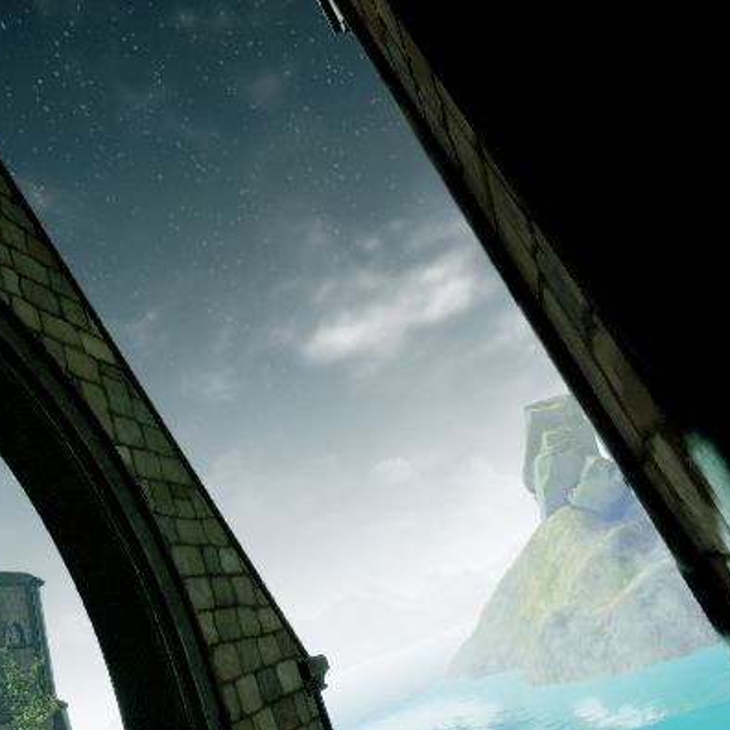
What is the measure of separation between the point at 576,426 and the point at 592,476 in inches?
308

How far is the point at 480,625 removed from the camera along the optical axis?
233 feet

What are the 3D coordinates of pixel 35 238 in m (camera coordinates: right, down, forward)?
(-3.11, -1.18, 5.28)

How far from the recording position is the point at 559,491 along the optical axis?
70.7 m

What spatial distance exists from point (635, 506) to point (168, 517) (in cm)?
7063

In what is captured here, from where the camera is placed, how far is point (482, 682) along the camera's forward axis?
193 feet

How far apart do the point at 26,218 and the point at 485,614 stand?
74.3 meters

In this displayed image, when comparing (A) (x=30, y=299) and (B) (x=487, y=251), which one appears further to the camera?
(A) (x=30, y=299)

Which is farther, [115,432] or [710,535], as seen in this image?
[115,432]

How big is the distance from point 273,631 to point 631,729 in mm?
34639

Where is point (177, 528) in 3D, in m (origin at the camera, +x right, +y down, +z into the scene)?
(-1.72, 1.49, 5.11)

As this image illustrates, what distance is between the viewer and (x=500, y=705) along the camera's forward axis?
178 feet

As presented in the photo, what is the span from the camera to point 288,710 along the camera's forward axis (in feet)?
17.5

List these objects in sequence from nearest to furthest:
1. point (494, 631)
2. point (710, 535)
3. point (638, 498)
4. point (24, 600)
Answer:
point (710, 535) → point (638, 498) → point (24, 600) → point (494, 631)

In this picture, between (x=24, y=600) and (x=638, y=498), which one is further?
(x=24, y=600)

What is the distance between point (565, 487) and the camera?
70.7 meters

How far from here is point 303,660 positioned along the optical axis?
19.5 ft

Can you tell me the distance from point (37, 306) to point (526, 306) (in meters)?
4.31

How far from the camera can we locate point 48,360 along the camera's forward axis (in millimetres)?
4594

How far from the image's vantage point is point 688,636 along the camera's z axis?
36593 mm

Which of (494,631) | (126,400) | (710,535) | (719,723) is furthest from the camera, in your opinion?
(494,631)

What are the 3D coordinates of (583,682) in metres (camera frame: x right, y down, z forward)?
(13.97, 20.88, 39.28)

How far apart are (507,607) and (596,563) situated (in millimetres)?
21071
